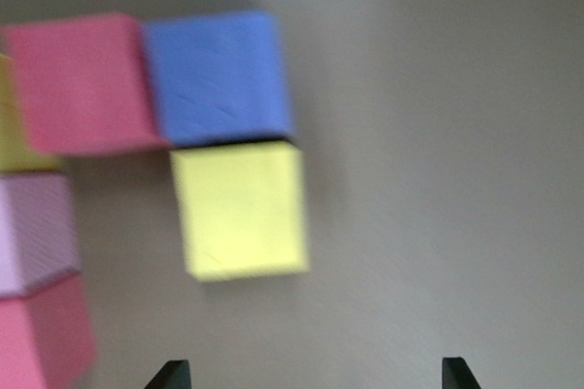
the purple block seen at (32, 234) L/R of the gripper ... Left
end effector aim correction toward the yellow block seen at (238, 192) ... Left by 4.3 centimeters, up by 6.1 centimeters
the purple block seen at (32, 234) depth estimate ... 22.8 centimeters
jaws-to-pink block seen at (79, 74) translation ... Left by 11.7 centimeters, up by 11.9 centimeters, forward by 5.6 centimeters
end effector to the yellow block seen at (238, 192) axial ... 6.2 centimeters
gripper line to the purple block seen at (32, 234), vertical (wrist cam) ... Up by 3.8 centimeters
